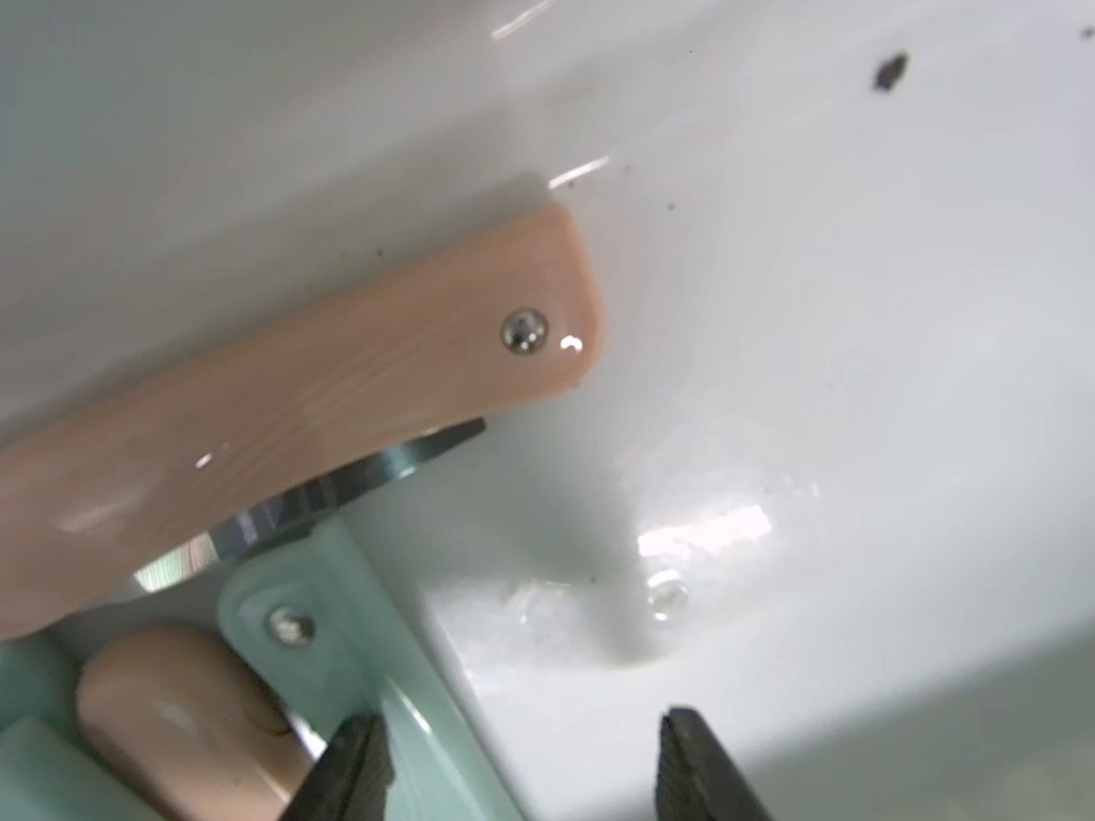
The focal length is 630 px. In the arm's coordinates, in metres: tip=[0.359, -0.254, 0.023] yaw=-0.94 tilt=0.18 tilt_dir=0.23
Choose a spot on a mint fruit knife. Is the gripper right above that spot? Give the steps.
Mint fruit knife: at (456, 803)
Where the gripper would land: (512, 681)
Gap right in the image: about -0.010 m
Gap up in the image: about -0.016 m
Image right, in the arm's axes = (cos(yaw), sin(yaw)) = (cos(-0.94), sin(-0.94)) = (0.590, -0.808)
Image up, in the arm's axes = (-sin(yaw), cos(yaw)) = (0.808, 0.590)
Move = gap right * image right + gap up * image up = -0.010 * (0.590, -0.808) + (-0.016) * (0.808, 0.590) = (-0.019, -0.001) m
Goal = tip + move = (0.359, -0.254) + (-0.019, -0.001) = (0.340, -0.255) m
Length of the move = sqrt((-0.019)^2 + (-0.001)^2) = 0.019 m
Lined up (within 0.02 m)? 0.019 < 0.02, so yes
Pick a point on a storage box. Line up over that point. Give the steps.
Storage box: at (896, 246)
Where the gripper would land: (512, 681)
Gap right in the image: about 0.053 m
Gap up in the image: about 0.067 m
Image right, in the arm's axes = (cos(yaw), sin(yaw)) = (cos(-0.94), sin(-0.94)) = (0.590, -0.808)
Image up, in the arm's axes = (-sin(yaw), cos(yaw)) = (0.808, 0.590)
Move = gap right * image right + gap up * image up = 0.053 * (0.590, -0.808) + 0.067 * (0.808, 0.590) = (0.085, -0.003) m
Goal = tip + move = (0.359, -0.254) + (0.085, -0.003) = (0.444, -0.257) m
Length of the move = sqrt(0.085^2 + (-0.003)^2) = 0.085 m
Lined up before moving (within 0.02 m)? 0.085 >= 0.02, so no
